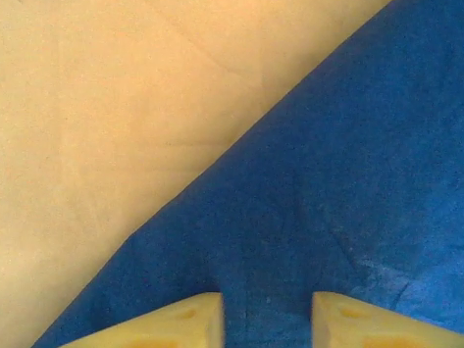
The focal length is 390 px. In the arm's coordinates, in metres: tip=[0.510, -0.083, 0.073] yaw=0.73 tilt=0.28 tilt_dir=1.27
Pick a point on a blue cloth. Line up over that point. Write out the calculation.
Blue cloth: at (427, 126)
Spot straight below the gripper: (260, 294)
Offset right in the picture ≈ 0.042 m
Offset up in the picture ≈ 0.042 m
Picture right, in the arm's axes = (cos(yaw), sin(yaw)) = (cos(0.73), sin(0.73)) = (0.745, 0.667)
Picture up, in the arm's axes = (-sin(yaw), cos(yaw)) = (-0.667, 0.745)
Move = offset right × picture right + offset up × picture up = 0.042 × (0.745, 0.667) + 0.042 × (-0.667, 0.745) = (0.003, 0.059) m
Goal = tip + move = (0.510, -0.083) + (0.003, 0.059) = (0.513, -0.024) m
Distance to move = √(0.003² + 0.059²) = 0.059 m
Already lined up (within 0.02 m)? 0.059 ≥ 0.02, so no
